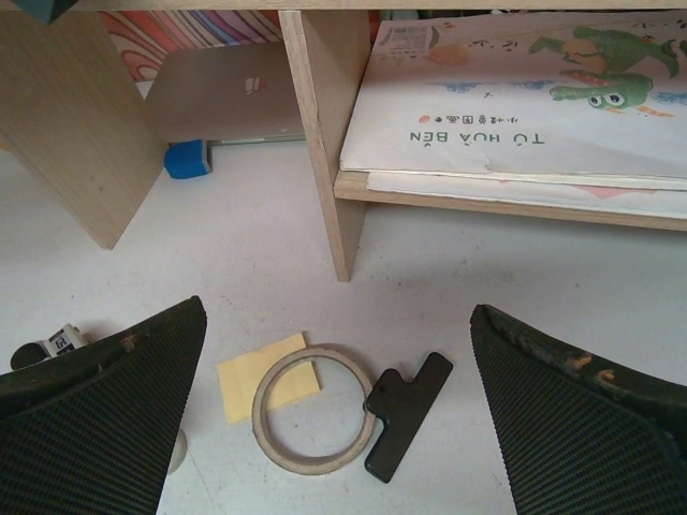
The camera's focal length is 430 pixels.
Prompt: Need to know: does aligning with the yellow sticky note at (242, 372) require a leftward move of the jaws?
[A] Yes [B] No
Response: A

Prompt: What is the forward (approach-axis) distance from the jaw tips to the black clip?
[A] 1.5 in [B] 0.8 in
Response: A

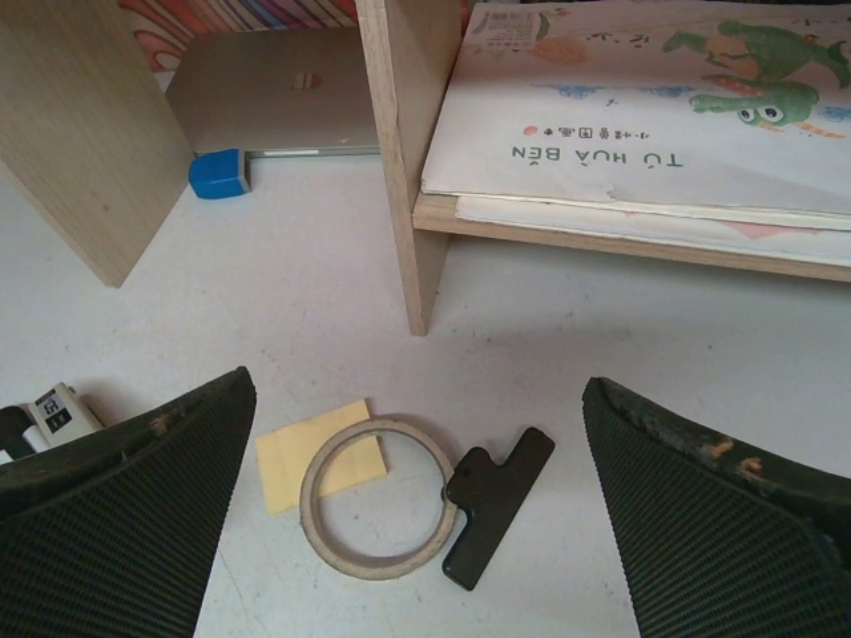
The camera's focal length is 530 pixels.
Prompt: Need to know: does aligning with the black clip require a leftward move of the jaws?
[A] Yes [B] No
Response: B

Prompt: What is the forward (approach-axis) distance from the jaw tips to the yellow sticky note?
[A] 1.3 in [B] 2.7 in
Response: B

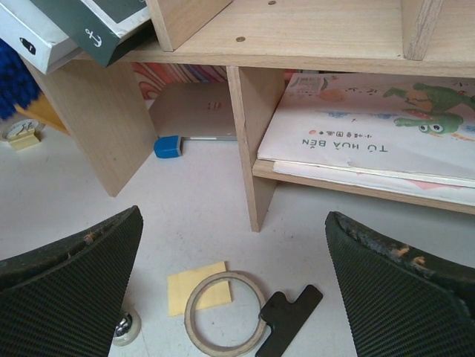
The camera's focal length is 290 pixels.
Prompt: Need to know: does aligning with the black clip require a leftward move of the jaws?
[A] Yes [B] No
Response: B

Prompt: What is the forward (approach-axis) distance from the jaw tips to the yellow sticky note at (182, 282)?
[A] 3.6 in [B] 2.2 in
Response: B

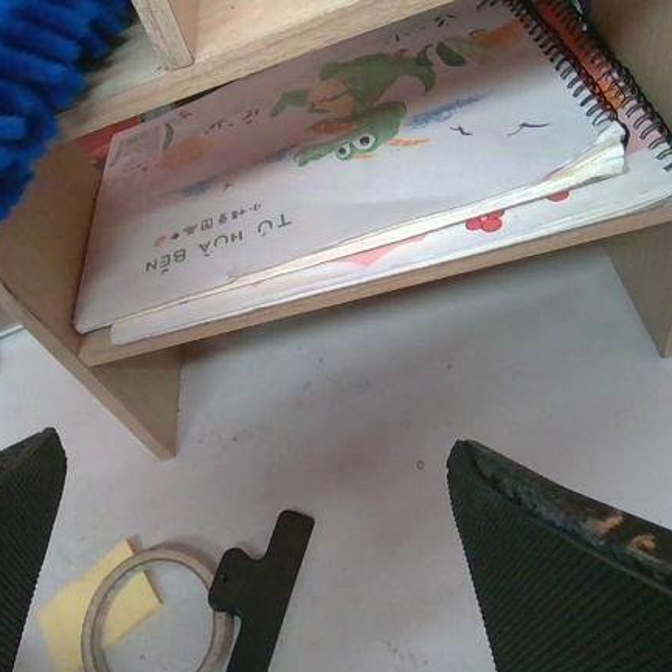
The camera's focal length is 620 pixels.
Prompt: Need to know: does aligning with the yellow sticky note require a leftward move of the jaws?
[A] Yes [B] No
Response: A

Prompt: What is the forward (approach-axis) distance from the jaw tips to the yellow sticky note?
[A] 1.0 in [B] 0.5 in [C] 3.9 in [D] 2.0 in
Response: D

